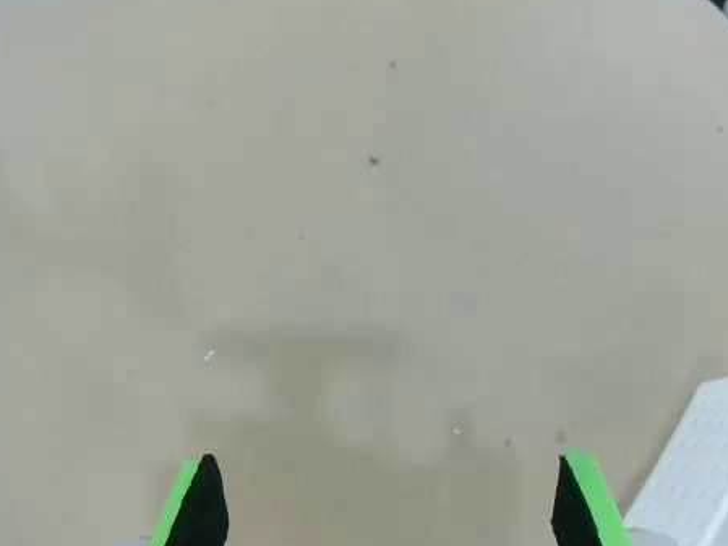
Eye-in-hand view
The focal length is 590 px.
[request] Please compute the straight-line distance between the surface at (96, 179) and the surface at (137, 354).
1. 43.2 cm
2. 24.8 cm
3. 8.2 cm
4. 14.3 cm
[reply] 3.
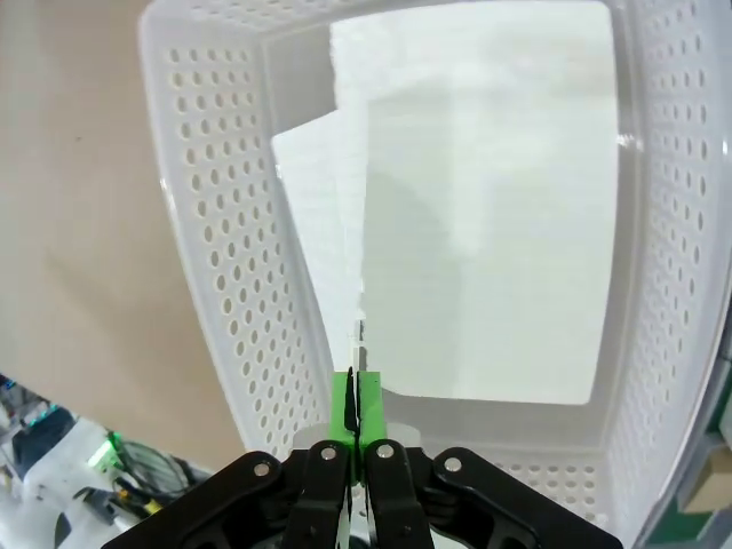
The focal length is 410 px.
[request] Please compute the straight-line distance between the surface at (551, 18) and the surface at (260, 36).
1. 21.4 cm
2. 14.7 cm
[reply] 2.
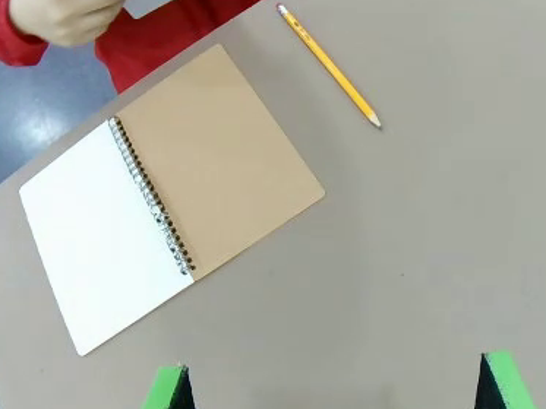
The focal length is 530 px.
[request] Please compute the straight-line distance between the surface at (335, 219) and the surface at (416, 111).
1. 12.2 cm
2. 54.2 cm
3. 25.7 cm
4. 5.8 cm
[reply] 1.
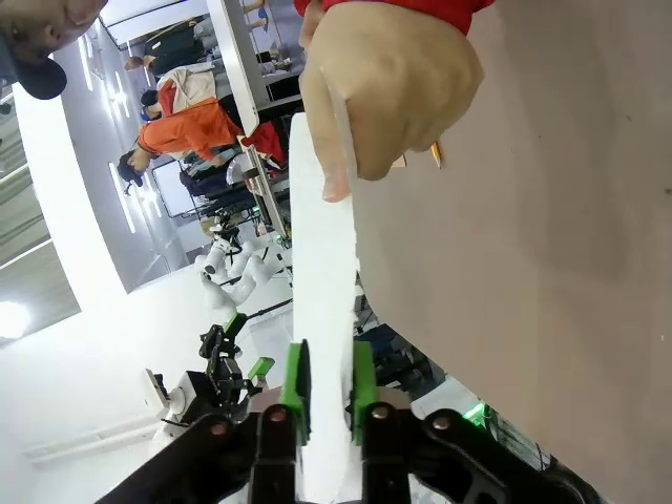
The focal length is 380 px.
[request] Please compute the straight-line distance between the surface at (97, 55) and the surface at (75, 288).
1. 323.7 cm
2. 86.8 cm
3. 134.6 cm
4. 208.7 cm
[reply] 1.
